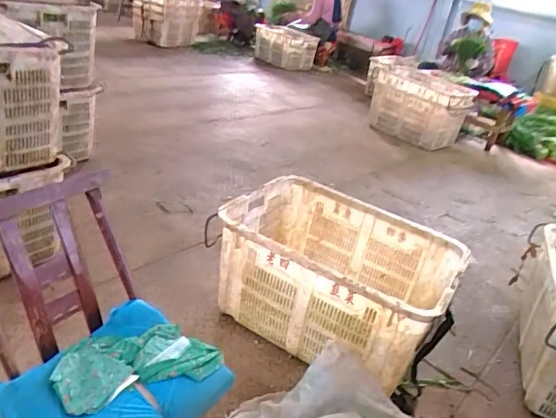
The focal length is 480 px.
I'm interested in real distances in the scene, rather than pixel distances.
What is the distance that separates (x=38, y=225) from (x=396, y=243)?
1110 millimetres

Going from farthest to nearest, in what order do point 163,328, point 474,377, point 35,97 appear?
point 474,377 > point 35,97 > point 163,328

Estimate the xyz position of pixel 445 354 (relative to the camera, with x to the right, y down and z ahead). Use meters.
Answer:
(0.512, 0.443, 1.468)

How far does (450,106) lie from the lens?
2.653 meters

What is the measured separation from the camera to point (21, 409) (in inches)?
30.72

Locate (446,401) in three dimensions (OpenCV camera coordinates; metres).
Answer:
(0.466, 0.532, 1.331)

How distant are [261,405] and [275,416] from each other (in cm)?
6.8

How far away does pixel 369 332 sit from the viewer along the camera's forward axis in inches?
47.03

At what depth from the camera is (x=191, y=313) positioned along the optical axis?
1502 millimetres

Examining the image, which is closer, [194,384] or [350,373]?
[194,384]

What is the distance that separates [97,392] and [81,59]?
1558 millimetres

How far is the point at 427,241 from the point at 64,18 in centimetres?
146.5

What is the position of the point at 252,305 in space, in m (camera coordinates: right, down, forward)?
(-0.075, 0.287, 1.425)

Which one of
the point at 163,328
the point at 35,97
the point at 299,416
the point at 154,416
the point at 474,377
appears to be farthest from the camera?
the point at 474,377

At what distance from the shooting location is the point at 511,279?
1799 mm

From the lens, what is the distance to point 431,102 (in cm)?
266.9

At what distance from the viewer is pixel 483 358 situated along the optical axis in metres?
1.476

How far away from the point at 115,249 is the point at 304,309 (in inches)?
21.15

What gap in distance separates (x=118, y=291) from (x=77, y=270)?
0.574m

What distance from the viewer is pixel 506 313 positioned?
1.701m

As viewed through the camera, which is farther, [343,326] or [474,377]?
[474,377]

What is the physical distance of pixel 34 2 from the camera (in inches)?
63.95

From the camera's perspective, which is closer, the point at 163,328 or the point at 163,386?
the point at 163,386
